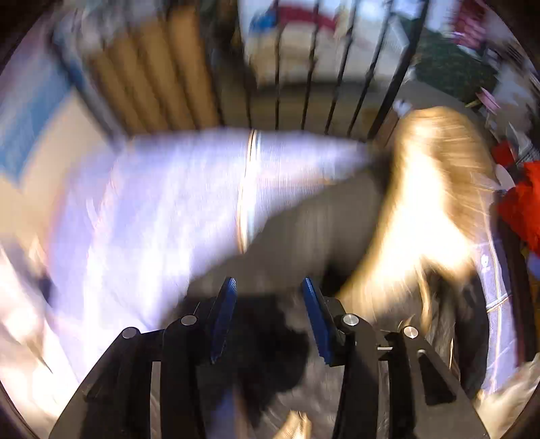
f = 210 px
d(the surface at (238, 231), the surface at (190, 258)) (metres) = 0.088
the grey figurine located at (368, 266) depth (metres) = not in the image
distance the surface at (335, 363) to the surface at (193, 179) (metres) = 0.366
